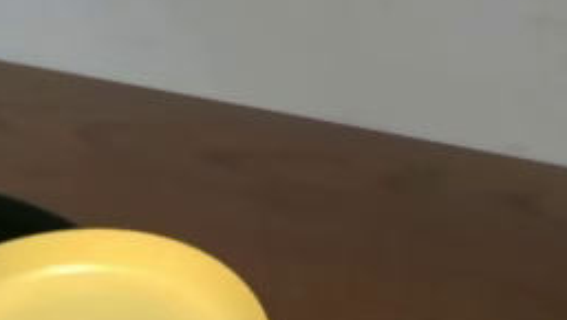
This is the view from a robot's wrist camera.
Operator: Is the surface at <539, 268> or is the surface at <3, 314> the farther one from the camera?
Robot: That would be the surface at <539, 268>.
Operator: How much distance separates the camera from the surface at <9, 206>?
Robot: Looks like 16 inches.
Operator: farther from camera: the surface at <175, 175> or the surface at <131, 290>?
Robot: The surface at <175, 175> sits farther back.
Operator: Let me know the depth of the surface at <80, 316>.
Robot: Maybe 13 inches.
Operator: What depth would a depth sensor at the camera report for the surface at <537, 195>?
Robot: It's 22 inches away.
